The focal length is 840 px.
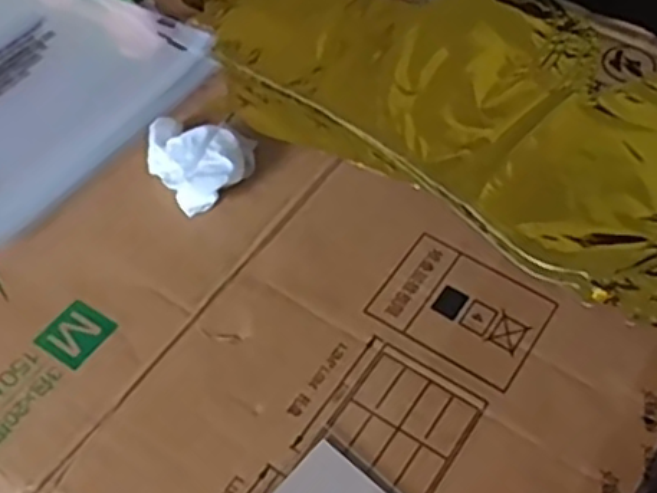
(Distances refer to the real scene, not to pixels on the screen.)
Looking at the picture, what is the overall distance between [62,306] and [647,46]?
437 mm

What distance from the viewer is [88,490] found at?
16.85 inches

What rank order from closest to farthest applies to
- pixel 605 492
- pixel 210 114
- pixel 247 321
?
pixel 605 492, pixel 247 321, pixel 210 114

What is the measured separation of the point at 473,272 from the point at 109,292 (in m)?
0.210

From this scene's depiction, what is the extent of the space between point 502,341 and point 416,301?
54 millimetres

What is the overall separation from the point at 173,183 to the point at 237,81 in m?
0.113

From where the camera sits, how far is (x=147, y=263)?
0.504 meters

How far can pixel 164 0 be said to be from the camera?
66.0 cm

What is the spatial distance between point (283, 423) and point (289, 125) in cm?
21.3

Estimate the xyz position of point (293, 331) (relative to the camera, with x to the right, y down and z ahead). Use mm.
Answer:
(-18, 47, 475)

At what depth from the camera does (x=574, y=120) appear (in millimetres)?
546

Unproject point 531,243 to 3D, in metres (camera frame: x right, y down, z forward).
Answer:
(0.121, -0.002, 0.494)

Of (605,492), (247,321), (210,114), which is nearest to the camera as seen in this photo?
(605,492)

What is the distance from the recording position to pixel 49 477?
432mm

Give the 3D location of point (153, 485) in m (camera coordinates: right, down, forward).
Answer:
(-0.085, 0.117, 0.428)

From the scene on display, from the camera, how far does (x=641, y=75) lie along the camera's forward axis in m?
0.578

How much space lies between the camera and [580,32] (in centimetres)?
60.8

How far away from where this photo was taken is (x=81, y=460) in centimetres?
43.7

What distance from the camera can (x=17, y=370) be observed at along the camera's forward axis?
47.2 centimetres

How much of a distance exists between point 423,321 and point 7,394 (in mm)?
225

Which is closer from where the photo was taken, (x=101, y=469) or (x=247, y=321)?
(x=101, y=469)
